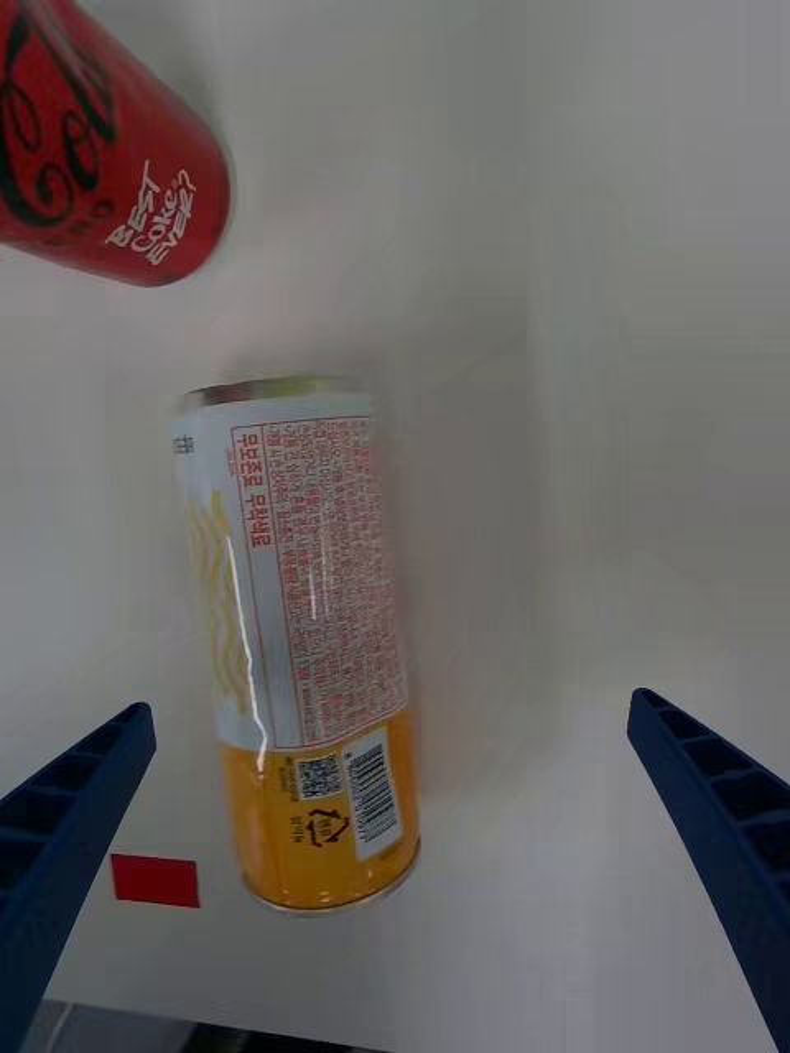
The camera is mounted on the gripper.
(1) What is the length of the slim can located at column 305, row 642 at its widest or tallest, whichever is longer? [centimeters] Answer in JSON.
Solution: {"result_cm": 13.0}
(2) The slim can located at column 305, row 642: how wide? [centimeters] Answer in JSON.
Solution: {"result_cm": 5.0}
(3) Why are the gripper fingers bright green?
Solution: They aren't green; the gripper fingers are dark blue.
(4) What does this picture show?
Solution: Two drink cans lie on a pale surface, seen from above between the two dark blue fingers of a gripper.
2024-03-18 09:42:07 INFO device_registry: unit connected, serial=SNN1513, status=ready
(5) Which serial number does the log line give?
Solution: SNN1513
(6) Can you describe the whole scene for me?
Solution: A white and orange-yellow can with Korean text, a barcode and a QR code lies on a pale surface. Part of a red cola can shows in the upper left corner, and a small flat red rectangle is near the lower left. Two dark blue gripper fingers reach in from the left and right edges.
